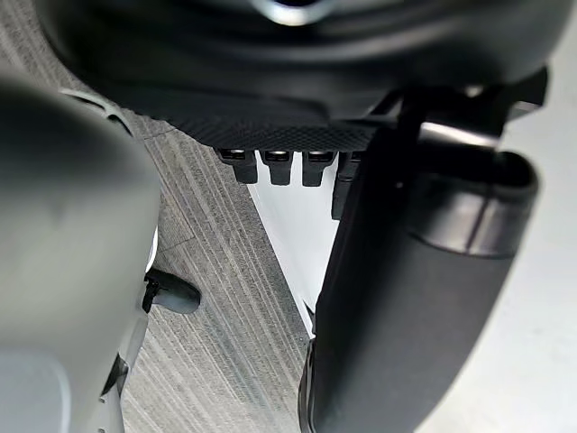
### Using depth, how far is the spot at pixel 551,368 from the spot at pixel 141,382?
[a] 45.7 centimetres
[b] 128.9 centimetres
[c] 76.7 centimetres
[c] 76.7 centimetres

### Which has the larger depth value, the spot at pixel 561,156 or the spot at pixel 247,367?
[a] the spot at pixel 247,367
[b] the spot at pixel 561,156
[a] the spot at pixel 247,367

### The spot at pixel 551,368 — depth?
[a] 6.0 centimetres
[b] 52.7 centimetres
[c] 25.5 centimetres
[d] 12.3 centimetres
[d] 12.3 centimetres

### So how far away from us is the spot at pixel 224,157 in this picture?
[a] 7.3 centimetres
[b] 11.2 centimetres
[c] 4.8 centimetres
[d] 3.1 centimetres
[b] 11.2 centimetres

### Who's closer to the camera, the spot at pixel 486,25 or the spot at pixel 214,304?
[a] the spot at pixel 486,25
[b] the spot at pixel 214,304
[a] the spot at pixel 486,25

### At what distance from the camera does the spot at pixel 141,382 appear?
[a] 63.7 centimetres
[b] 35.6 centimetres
[a] 63.7 centimetres

